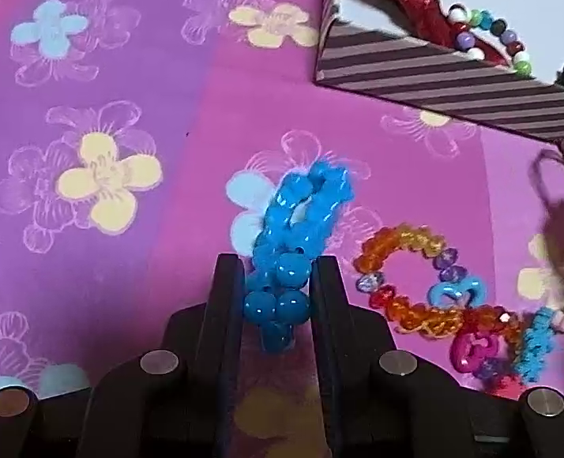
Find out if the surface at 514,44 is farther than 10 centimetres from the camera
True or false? true
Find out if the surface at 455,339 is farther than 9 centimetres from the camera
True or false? true
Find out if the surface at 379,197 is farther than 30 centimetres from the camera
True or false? false
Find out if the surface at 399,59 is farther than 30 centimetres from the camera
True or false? false
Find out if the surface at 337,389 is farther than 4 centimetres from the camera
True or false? true
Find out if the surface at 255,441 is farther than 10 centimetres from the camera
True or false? true
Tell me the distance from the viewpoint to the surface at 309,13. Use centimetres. 23.1 centimetres
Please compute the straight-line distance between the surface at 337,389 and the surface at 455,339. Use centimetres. 10.4 centimetres
